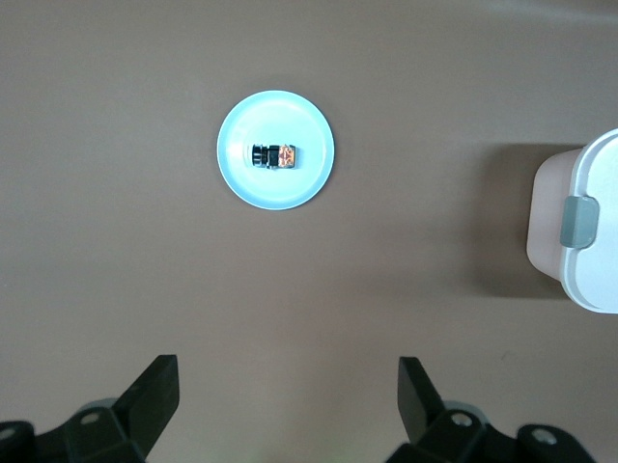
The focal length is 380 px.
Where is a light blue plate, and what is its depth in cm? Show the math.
Location: (273, 116)
Opposite edges: (275, 91), (275, 209)
Size in the image = 209 − 91 = 118 px
True size ≈ 18.6 cm
Distance = focal length × true size / size in the image = 380 × 18.6 / 118 = 59.9 cm
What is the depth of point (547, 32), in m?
0.574
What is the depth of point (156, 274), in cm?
63.9
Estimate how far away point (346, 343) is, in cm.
65.2
